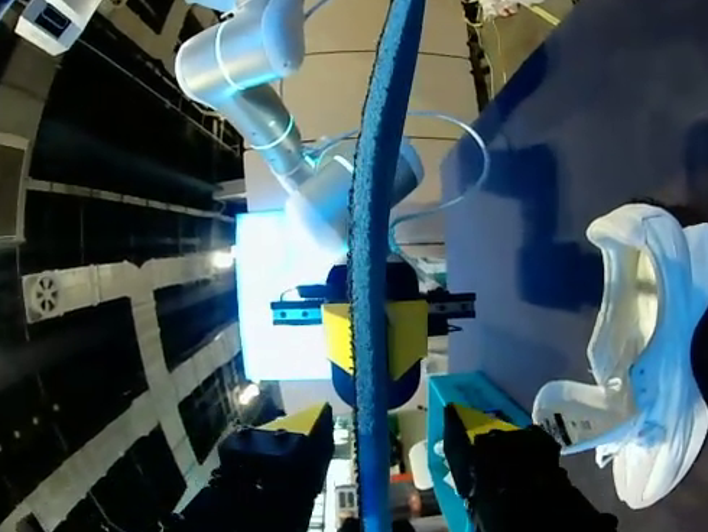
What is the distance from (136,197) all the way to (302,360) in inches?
210.00

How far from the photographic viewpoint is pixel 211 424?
6.482m

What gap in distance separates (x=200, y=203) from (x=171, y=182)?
1048 mm

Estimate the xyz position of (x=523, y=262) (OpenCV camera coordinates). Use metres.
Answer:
(0.305, -0.010, 0.491)

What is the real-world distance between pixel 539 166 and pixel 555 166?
4.4cm

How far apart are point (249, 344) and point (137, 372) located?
4.869 m

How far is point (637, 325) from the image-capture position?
184mm

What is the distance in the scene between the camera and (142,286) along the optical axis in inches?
198.09

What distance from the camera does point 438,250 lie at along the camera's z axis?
2.180 meters

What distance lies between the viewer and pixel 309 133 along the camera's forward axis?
2122 millimetres

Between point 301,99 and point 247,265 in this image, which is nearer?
point 247,265

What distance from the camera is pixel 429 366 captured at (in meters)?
1.949

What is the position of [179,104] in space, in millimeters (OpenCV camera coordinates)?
(-4121, -3743, 5520)

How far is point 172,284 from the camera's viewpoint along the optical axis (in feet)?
19.218

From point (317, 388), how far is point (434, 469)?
187.8 centimetres

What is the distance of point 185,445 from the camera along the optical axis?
17.525ft

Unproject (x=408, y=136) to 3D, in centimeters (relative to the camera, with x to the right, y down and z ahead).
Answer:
(38.5, -98.2, 213.8)

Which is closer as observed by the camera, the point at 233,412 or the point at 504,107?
the point at 504,107

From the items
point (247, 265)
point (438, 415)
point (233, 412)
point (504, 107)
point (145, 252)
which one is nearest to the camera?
point (504, 107)

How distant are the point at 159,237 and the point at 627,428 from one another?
22.800ft

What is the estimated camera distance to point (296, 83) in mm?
2067

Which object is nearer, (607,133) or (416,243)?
(607,133)

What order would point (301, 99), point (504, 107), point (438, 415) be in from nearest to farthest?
point (504, 107) → point (438, 415) → point (301, 99)
